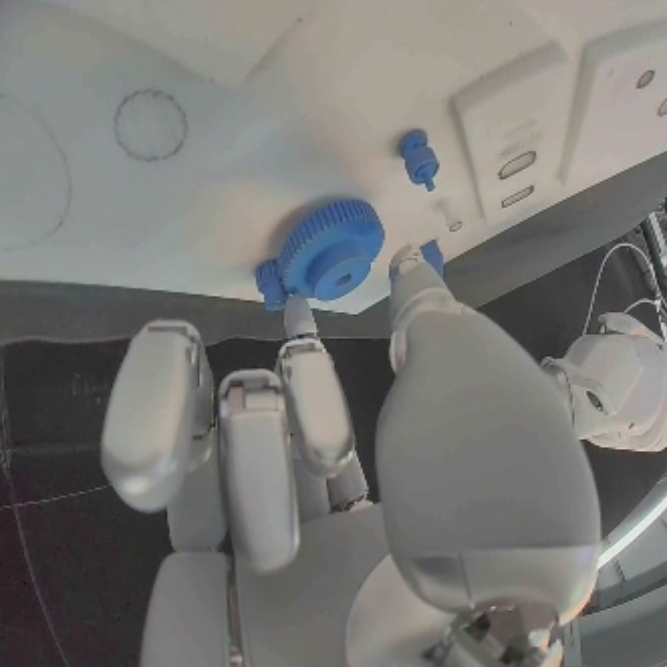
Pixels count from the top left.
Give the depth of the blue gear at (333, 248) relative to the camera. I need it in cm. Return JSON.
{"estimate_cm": 13.4}
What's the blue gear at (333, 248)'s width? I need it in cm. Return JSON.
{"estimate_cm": 5.8}
